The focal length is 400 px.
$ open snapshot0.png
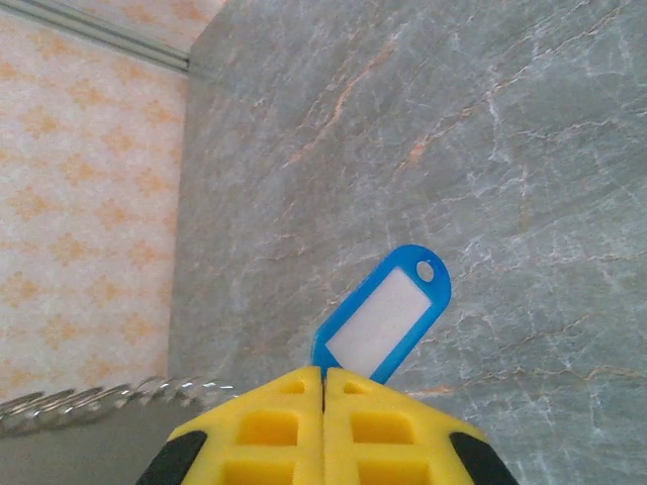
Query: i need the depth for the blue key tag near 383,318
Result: Approx. 4.2 in
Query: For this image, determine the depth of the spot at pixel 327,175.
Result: Approx. 14.8 in
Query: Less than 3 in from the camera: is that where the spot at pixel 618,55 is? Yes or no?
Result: No
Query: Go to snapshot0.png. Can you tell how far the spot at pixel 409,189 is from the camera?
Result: Approx. 11.6 in
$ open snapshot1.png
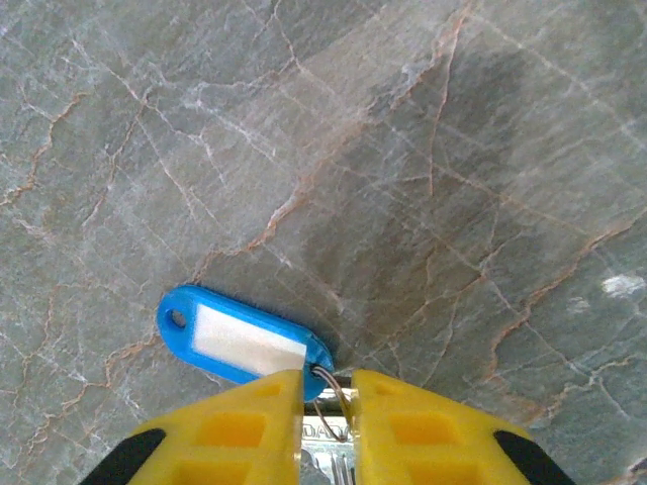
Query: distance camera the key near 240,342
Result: Approx. 3.9 in
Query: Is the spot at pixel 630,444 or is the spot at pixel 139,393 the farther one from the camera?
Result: The spot at pixel 139,393
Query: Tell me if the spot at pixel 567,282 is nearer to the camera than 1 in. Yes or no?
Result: No
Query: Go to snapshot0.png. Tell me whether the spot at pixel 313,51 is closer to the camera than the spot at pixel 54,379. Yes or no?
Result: Yes
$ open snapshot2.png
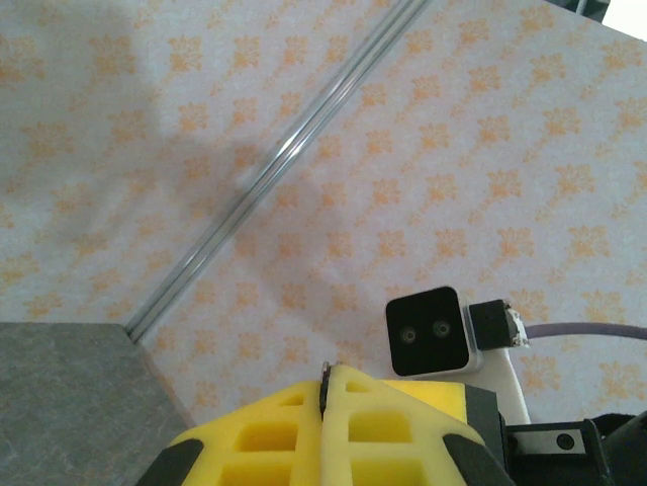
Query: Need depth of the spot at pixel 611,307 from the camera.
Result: Approx. 21.2 in
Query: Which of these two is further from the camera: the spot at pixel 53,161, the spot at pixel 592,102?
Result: The spot at pixel 592,102
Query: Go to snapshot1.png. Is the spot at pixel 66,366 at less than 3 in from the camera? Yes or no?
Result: No
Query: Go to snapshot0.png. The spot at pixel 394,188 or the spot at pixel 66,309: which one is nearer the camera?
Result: The spot at pixel 394,188
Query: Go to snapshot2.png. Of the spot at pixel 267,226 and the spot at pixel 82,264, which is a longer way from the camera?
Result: The spot at pixel 267,226
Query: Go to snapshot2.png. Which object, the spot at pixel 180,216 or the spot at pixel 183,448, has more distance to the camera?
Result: The spot at pixel 180,216
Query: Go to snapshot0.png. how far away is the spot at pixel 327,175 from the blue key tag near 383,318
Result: Approx. 11.1 in
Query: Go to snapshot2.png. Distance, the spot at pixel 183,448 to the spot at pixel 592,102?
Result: Approx. 28.5 in
